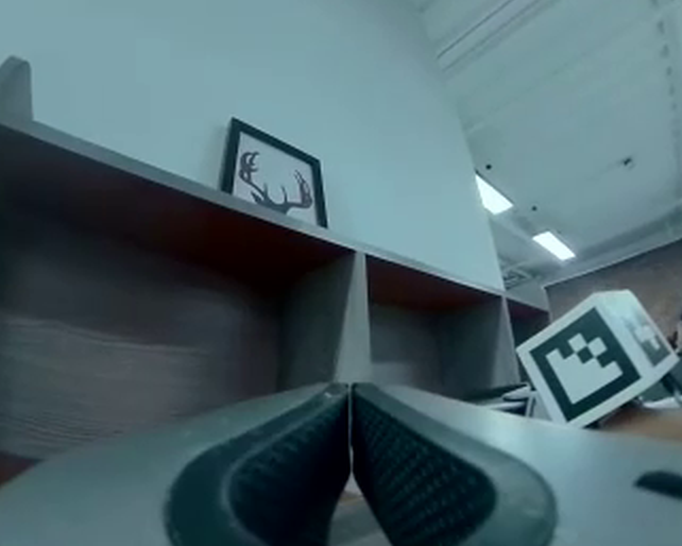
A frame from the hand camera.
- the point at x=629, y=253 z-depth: 143.8 inches
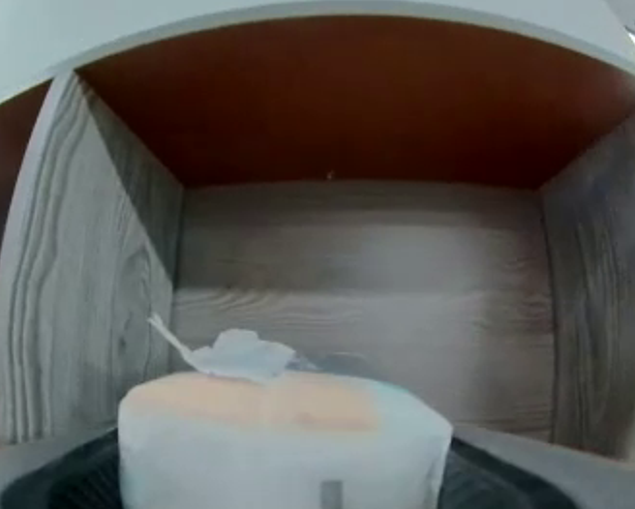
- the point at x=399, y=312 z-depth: 8.0 inches
